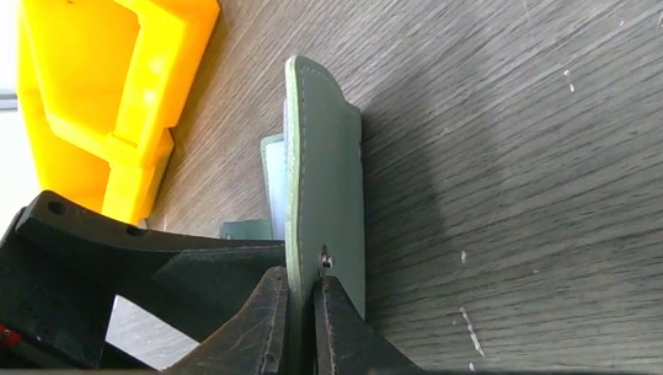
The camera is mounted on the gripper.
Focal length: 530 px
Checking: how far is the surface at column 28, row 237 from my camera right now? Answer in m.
0.201 meters.

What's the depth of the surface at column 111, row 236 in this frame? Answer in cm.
21.0 centimeters.

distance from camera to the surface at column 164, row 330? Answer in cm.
46.2 centimeters.

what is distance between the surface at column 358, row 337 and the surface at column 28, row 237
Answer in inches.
6.4 inches.

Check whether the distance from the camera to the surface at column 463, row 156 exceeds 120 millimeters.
Yep.

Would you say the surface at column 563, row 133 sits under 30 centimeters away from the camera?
Yep.

